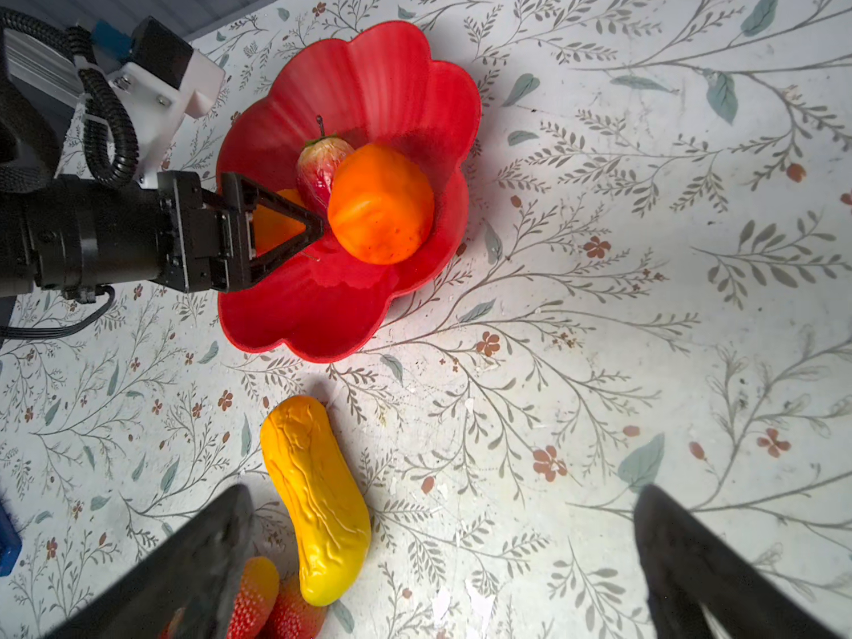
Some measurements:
Query: To approach the yellow fruit at (302, 457) from its side facing toward the gripper, should you come in from the right or left, in the camera's view?
Result: right
Query: Holding the yellow fruit at (302, 457) still, which way must the gripper be shifted, left or right as the camera sees it, to end up at the yellow fruit at (302, 457)?
Result: left
